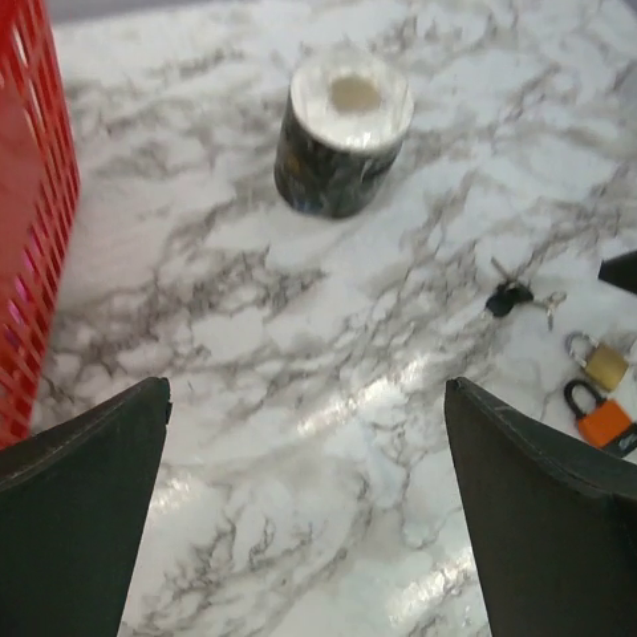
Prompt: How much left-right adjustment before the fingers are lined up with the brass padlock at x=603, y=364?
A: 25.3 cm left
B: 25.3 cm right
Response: B

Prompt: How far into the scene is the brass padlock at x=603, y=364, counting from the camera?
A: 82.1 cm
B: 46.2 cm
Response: B

